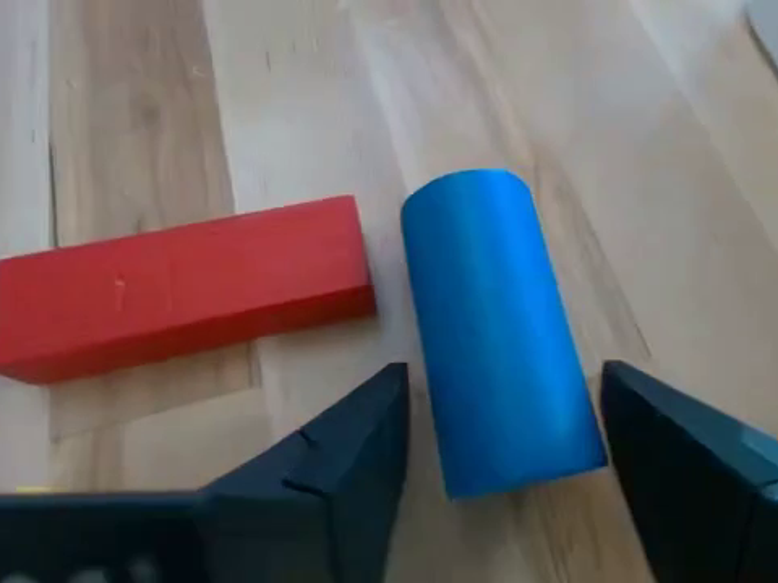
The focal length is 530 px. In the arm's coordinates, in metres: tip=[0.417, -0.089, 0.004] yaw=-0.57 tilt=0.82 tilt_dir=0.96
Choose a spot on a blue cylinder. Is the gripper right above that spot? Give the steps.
Blue cylinder: pixel (511, 407)
Where the gripper would land: (513, 381)
Offset right in the image ≈ -0.002 m
Offset up in the image ≈ -0.008 m
Image right, in the arm's axes = (cos(yaw), sin(yaw)) = (cos(-0.57), sin(-0.57)) = (0.842, -0.540)
Image up, in the arm's axes = (-sin(yaw), cos(yaw)) = (0.540, 0.842)
Move = offset right · image right + offset up · image up = -0.002 · (0.842, -0.540) + (-0.008) · (0.540, 0.842) = (-0.006, -0.006) m
Target = tip + move = (0.417, -0.089) + (-0.006, -0.006) = (0.411, -0.095) m
Length of the move = √((-0.006)² + (-0.006)²) = 0.008 m
Lined up (within 0.02 m)? 0.008 < 0.02, so yes
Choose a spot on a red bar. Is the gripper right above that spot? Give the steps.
Red bar: pixel (145, 298)
Where the gripper would land: (513, 381)
Offset right in the image ≈ -0.078 m
Offset up in the image ≈ 0.016 m
Image right, in the arm's axes = (cos(yaw), sin(yaw)) = (cos(-0.57), sin(-0.57)) = (0.842, -0.540)
Image up, in the arm's axes = (-sin(yaw), cos(yaw)) = (0.540, 0.842)
Move = offset right · image right + offset up · image up = -0.078 · (0.842, -0.540) + 0.016 · (0.540, 0.842) = (-0.057, 0.056) m
Target = tip + move = (0.417, -0.089) + (-0.057, 0.056) = (0.360, -0.033) m
Length of the move = √((-0.057)² + 0.056²) = 0.080 m
Lined up (within 0.02 m)? 0.080 ≥ 0.02, so no
